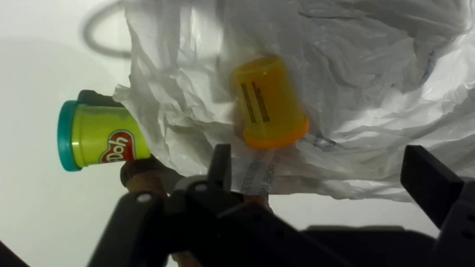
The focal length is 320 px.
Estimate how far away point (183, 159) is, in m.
0.211
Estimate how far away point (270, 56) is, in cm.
22.9
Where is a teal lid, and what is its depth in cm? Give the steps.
Pixel: (69, 107)
Endpoints: (67, 101), (69, 171)
Span in the image = √((69 − 67)² + (171 − 101)²) = 70 px
Physical span ≈ 4.6 cm
Depth = focal length × physical span ÷ span in the image = 320 × 4.6 ÷ 70 = 21.0 cm
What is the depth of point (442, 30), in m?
0.228
